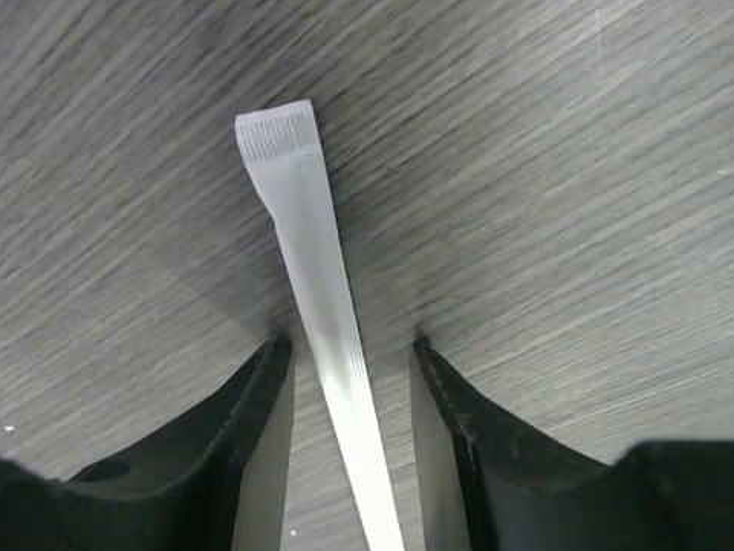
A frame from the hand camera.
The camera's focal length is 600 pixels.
Checking: how far is the thin white paper-wrapped stick at (318, 271) from my camera right now (inches)? 5.2
How far is it from the thin white paper-wrapped stick at (318, 271) over to point (288, 29) (inches)? 2.0
Tell me if point (644, 380) is nearer to the camera than 2 inches. Answer yes or no. No
Say the depth of point (656, 432). Measure in inches. 6.7
Tell me the distance between the camera and point (61, 123). Measure in inches. 4.3
